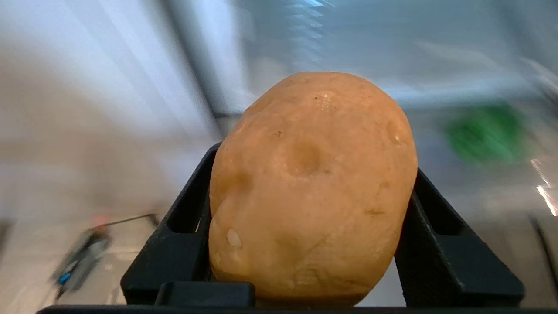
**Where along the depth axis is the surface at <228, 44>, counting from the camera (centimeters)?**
Approximately 36.9 centimeters.

